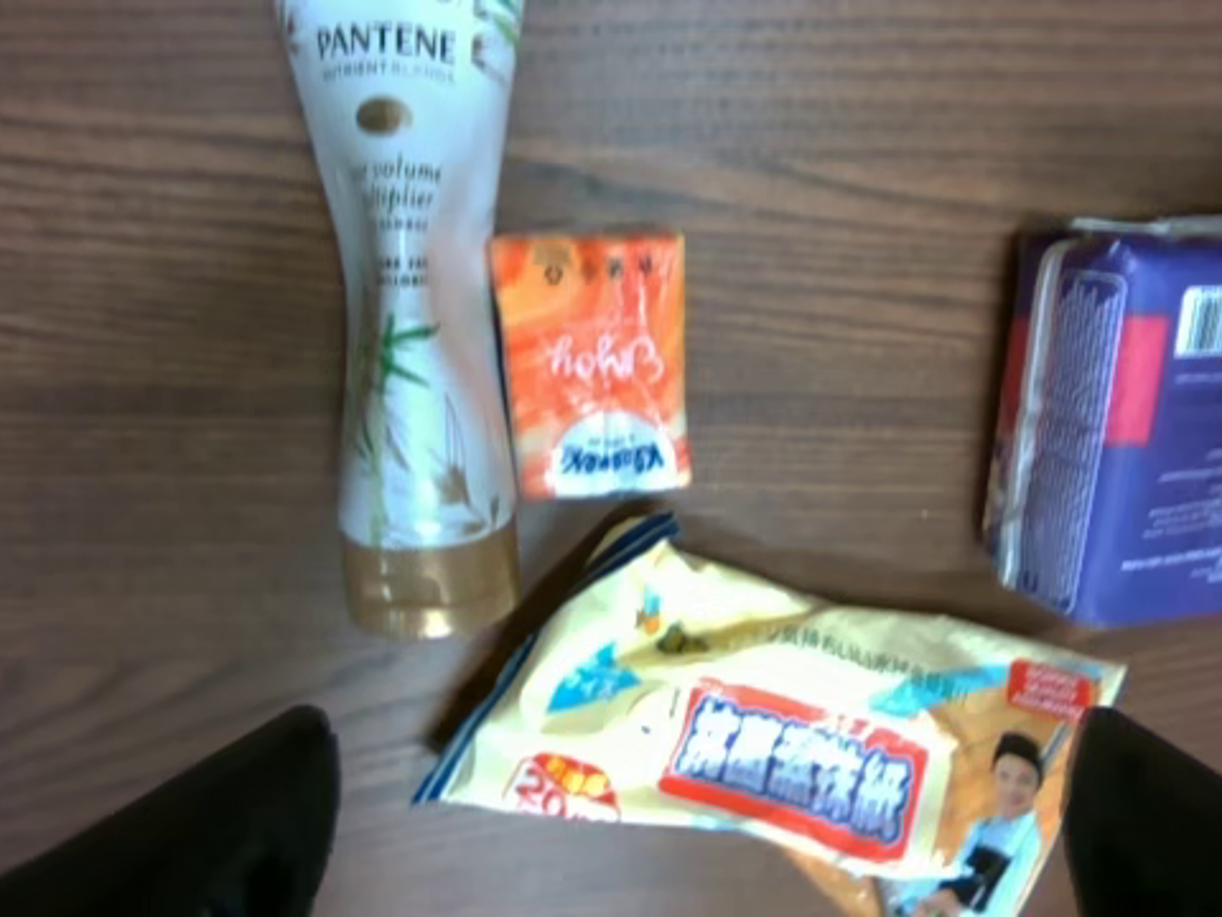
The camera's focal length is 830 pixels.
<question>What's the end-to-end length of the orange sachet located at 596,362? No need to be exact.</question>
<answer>7 centimetres</answer>
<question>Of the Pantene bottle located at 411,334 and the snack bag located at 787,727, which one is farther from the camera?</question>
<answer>the snack bag</answer>
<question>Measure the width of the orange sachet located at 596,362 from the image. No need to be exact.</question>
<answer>5 centimetres</answer>
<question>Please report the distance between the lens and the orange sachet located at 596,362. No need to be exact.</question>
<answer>22 centimetres</answer>
